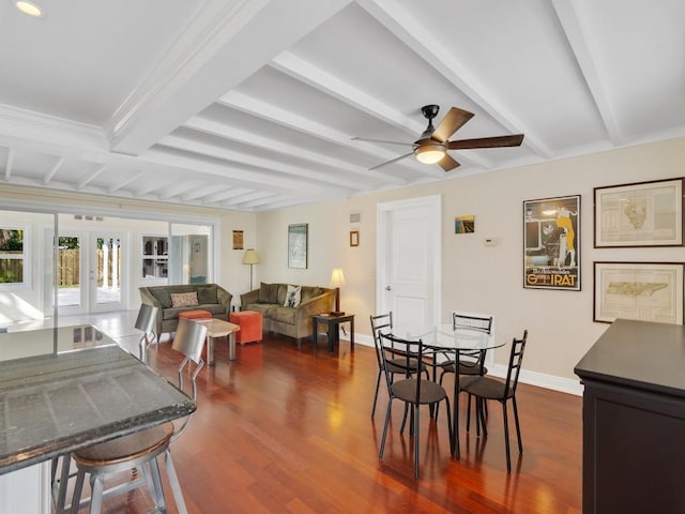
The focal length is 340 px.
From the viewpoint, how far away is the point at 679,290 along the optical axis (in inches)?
116

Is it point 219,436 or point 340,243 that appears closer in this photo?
point 219,436

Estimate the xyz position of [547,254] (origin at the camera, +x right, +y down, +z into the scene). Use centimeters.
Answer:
(218, -3, 365)

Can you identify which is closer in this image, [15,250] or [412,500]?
[412,500]

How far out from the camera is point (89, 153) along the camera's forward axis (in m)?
3.16

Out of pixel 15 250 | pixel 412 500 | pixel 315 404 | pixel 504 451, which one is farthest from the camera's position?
pixel 15 250

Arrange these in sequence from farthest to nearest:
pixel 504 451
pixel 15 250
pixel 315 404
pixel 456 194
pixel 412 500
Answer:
pixel 15 250, pixel 456 194, pixel 315 404, pixel 504 451, pixel 412 500

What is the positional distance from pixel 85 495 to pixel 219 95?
2492mm

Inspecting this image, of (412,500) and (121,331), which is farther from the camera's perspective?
(121,331)

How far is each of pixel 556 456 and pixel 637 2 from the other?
2.67 m

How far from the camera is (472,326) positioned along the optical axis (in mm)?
3432

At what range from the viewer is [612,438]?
3.27ft

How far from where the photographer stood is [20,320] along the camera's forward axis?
5504 mm

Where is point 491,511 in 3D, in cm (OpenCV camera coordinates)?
(81, 138, 186)

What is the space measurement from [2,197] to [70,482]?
191 inches

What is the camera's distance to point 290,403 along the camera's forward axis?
3236mm

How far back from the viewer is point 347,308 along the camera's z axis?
5.80 metres

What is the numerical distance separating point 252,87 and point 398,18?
3.73ft

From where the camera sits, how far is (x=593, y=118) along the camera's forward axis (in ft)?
9.30

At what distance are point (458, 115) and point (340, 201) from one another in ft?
12.8

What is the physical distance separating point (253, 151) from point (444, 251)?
264 centimetres

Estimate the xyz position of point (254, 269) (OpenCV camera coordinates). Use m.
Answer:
(-2.02, 0.28, 7.86)

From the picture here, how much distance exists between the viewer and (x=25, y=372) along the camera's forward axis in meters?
1.34
